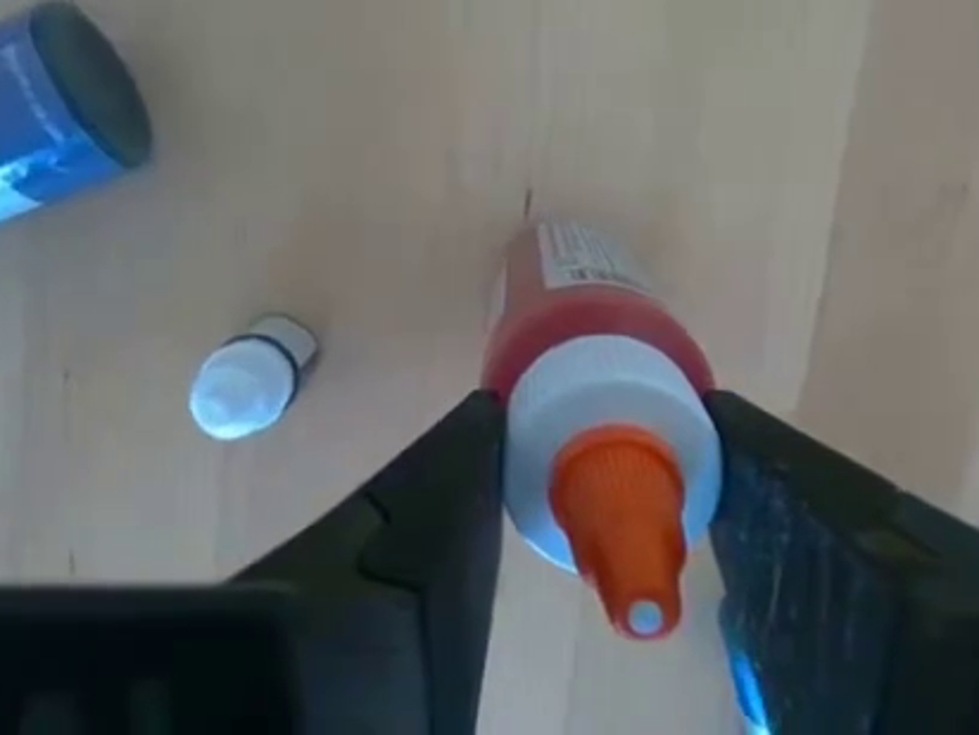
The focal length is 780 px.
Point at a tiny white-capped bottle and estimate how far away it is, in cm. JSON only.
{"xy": [255, 369], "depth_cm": 15.1}
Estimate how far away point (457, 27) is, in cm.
17.5
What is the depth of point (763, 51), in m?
0.180
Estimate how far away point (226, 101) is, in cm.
17.4
